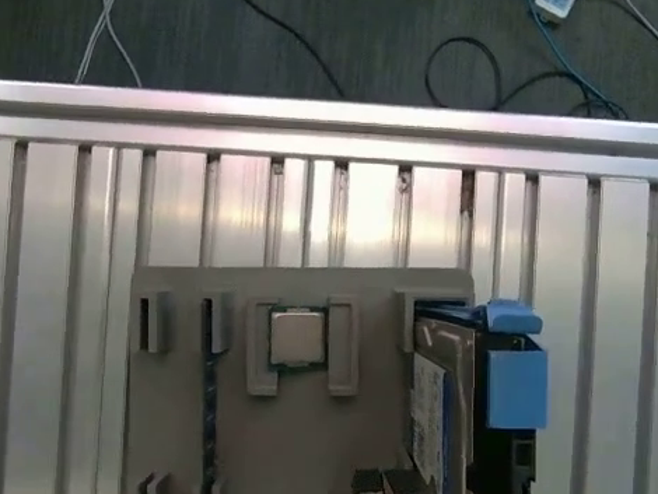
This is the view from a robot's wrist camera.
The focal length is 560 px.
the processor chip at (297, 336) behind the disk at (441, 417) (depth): 10 cm
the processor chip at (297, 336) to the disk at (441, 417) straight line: 12 cm
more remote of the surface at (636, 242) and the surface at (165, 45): the surface at (165, 45)
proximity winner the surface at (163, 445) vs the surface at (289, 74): the surface at (163, 445)
